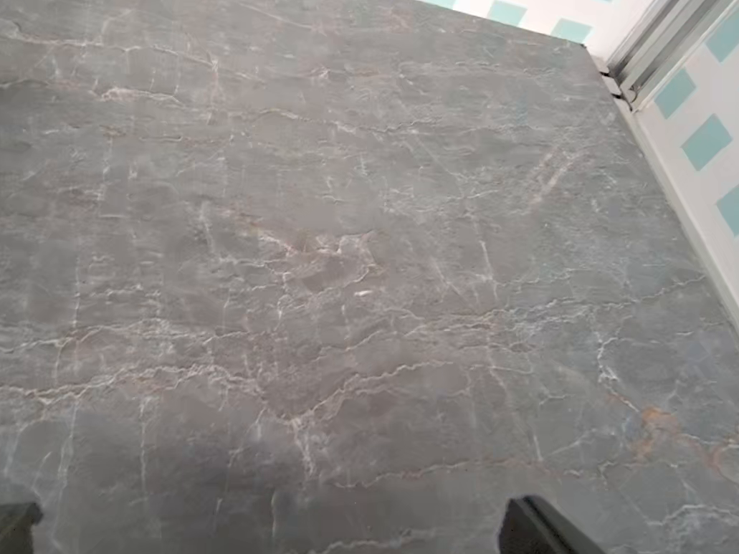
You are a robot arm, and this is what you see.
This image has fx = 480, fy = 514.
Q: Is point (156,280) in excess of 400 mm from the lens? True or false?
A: False
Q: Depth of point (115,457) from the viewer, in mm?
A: About 138 mm from the camera.
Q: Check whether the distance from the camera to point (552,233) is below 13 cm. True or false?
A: False
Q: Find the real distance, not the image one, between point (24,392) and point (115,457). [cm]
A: Somewhere around 3.7 cm.
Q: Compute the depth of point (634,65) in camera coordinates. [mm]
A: Maybe 466 mm.
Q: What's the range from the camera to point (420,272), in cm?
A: 23.2 cm, roughly.
